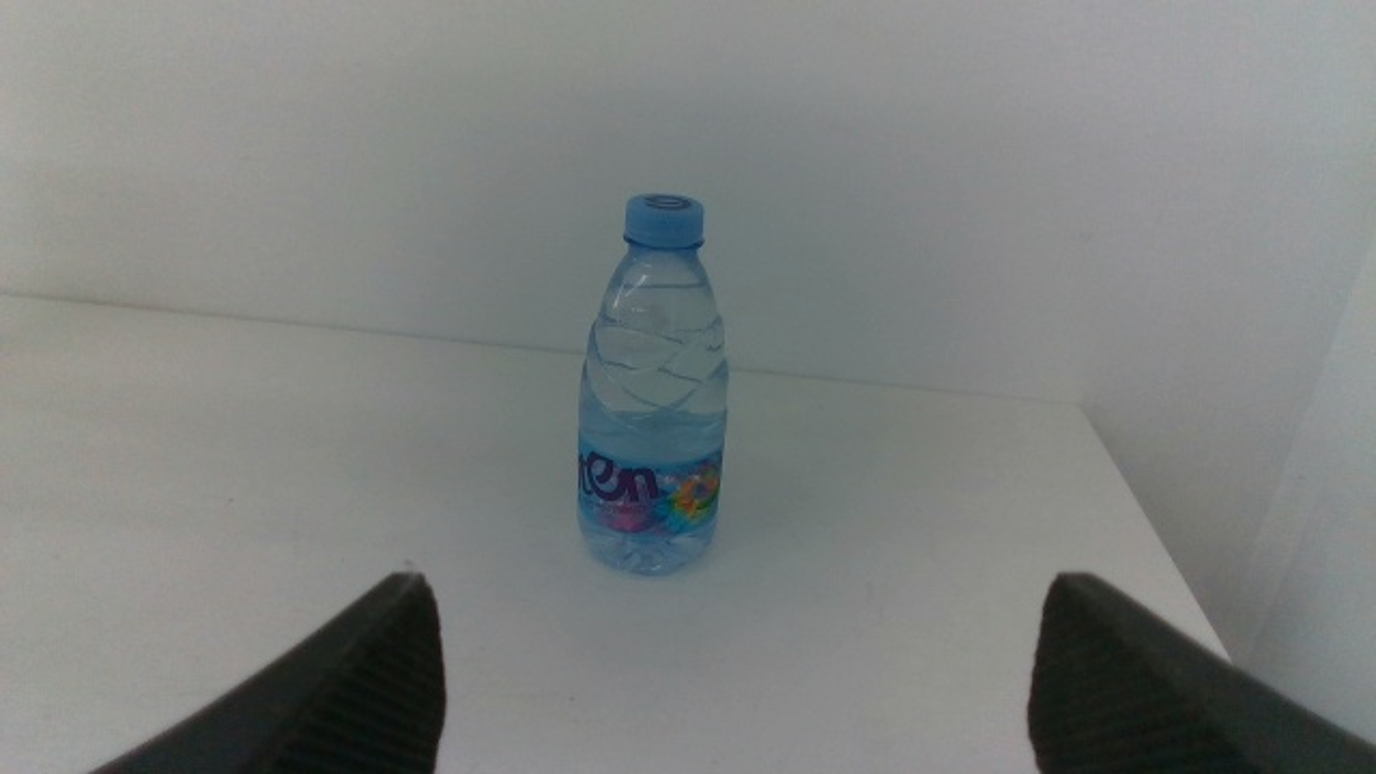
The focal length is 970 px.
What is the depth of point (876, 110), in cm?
59.1
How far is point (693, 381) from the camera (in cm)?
40.5
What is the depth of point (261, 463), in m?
0.50
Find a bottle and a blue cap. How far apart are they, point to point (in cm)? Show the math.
Bottle: pixel (652, 396), depth ~ 40.0 cm
Blue cap: pixel (661, 213), depth ~ 37.9 cm
Gap in the image plane ~ 7.2 cm
Depth gap = 40.0 - 37.9 = 2.1 cm
Straight-line distance = sqrt(gap in the image plane**2 + depth gap**2) = sqrt(7.2**2 + 2.1**2) = 7.5 cm
